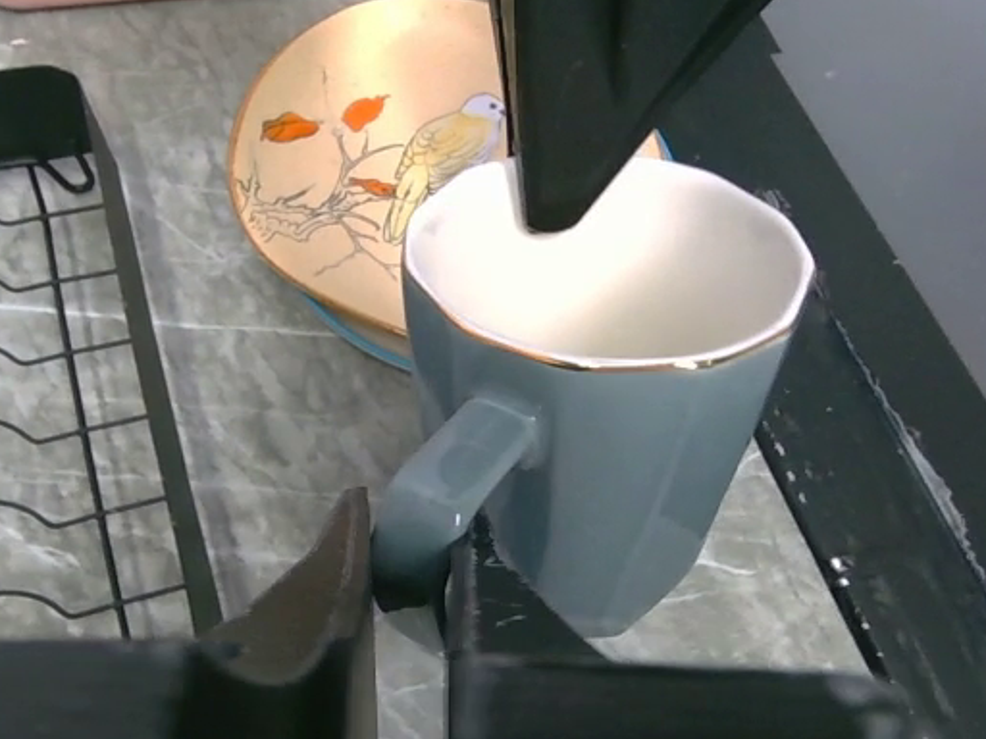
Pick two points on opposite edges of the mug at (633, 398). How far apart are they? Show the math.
Real size ≈ 6.8 cm
Opposite edges: (412, 370), (758, 415)
Size in pixels = √((758 - 412)² + (415 - 370)²) = 349 px
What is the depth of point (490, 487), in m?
0.125
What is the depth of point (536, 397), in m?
0.132
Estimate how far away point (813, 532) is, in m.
0.342
